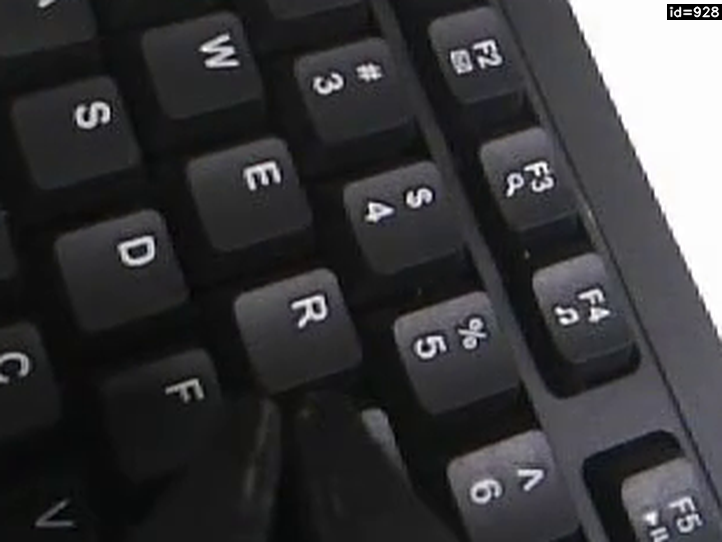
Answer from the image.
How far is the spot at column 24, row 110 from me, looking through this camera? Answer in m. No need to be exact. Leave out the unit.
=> 0.14
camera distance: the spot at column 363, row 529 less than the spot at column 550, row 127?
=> Yes
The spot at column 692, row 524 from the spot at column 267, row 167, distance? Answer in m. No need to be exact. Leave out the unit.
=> 0.07
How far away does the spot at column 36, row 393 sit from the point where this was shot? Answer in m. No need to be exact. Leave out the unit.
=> 0.14
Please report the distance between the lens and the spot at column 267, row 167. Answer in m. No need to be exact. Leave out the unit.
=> 0.15
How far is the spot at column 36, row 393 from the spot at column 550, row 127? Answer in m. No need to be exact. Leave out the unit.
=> 0.08
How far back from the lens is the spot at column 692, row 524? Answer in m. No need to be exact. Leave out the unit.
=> 0.15
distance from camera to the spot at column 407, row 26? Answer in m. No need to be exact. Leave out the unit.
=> 0.16
